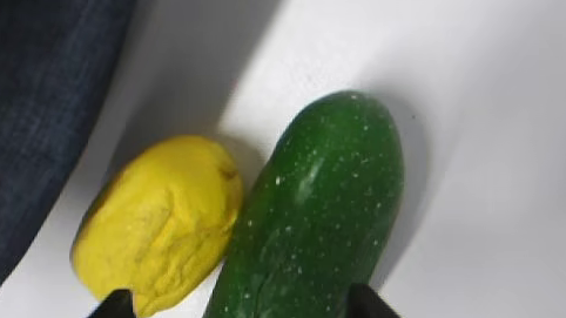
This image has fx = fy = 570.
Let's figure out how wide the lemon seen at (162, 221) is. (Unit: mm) Somewhere near 46 mm.
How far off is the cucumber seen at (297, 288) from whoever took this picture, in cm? About 17.7 cm from the camera.
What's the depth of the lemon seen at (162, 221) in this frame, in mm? Looks like 185 mm.
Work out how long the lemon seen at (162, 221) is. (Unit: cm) Approximately 6.8 cm.
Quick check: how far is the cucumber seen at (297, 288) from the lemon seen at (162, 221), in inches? Close to 1.9 in.
